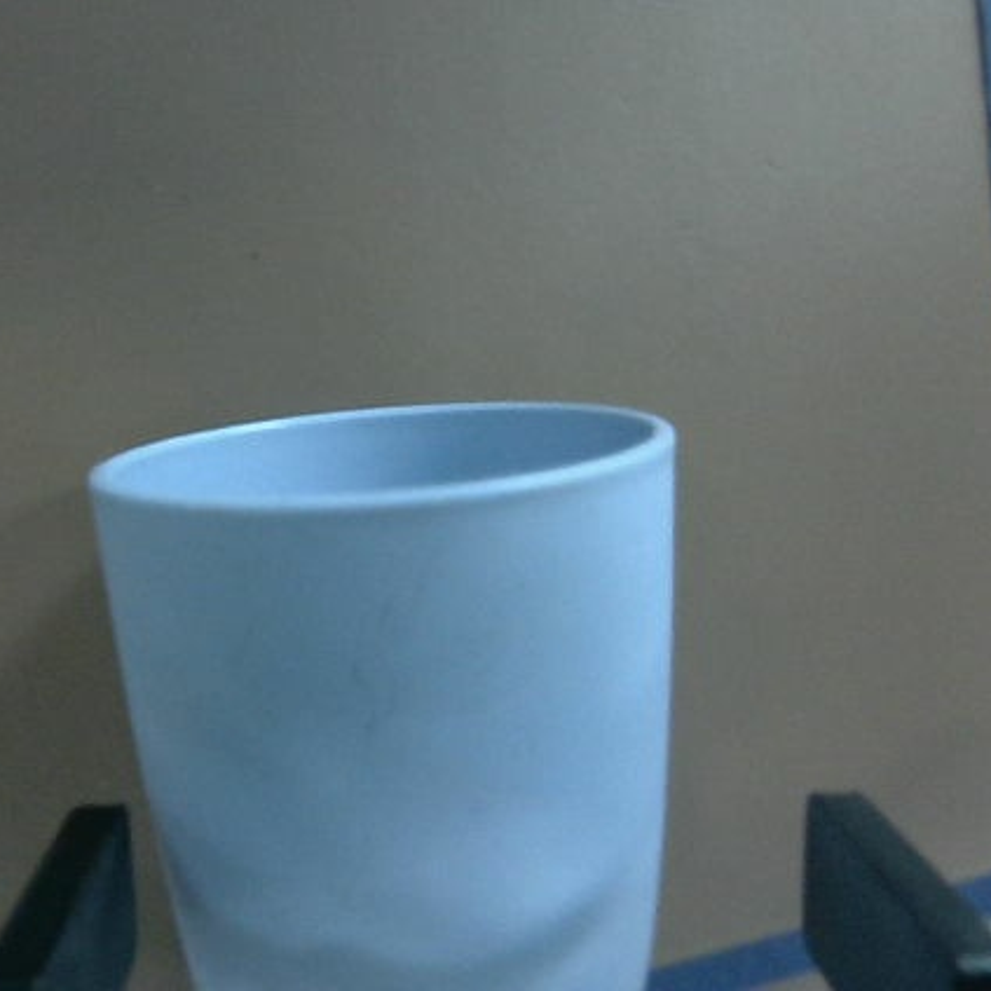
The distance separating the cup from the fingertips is 53 millimeters.
